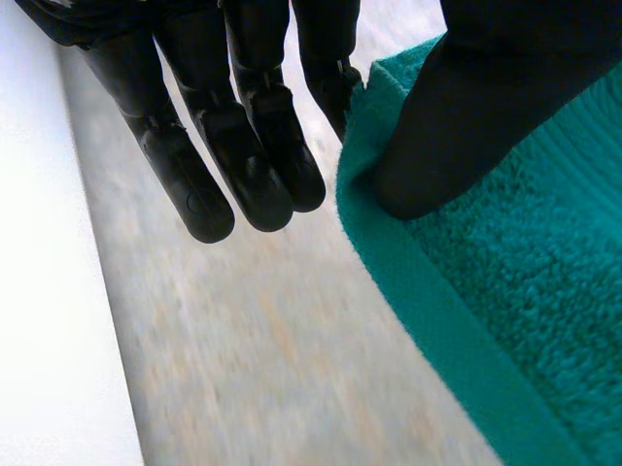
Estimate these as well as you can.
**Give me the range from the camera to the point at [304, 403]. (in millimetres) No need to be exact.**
Around 466 millimetres.

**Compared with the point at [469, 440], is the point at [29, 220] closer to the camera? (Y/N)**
N.

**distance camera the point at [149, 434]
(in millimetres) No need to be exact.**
Around 485 millimetres.

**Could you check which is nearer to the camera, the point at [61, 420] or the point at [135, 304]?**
The point at [61, 420].

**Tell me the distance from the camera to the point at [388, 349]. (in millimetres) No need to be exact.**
Around 476 millimetres.

